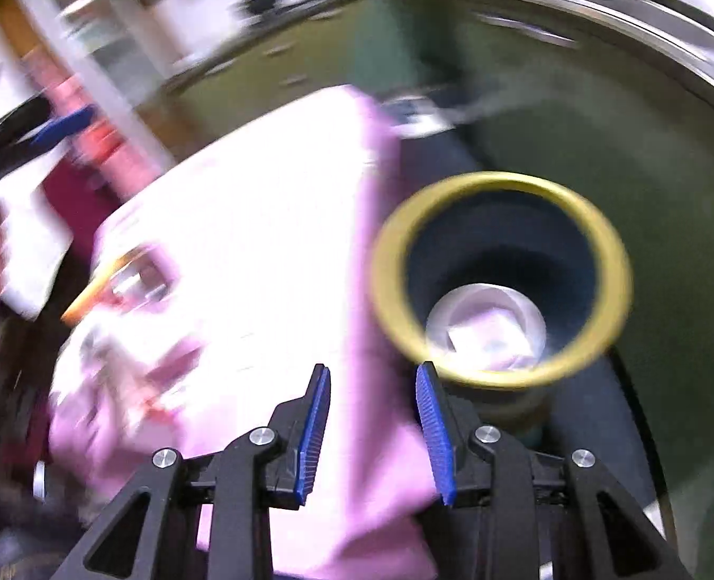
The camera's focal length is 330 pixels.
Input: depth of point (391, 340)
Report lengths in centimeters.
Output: Maybe 27.8 cm.
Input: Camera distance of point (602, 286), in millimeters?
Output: Its depth is about 237 mm.
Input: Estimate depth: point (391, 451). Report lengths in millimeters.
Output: Roughly 212 mm.
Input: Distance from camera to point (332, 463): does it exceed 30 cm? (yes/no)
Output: No
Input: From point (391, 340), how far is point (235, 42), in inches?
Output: Looks like 76.7 in.
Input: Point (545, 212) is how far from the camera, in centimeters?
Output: About 30.9 cm.
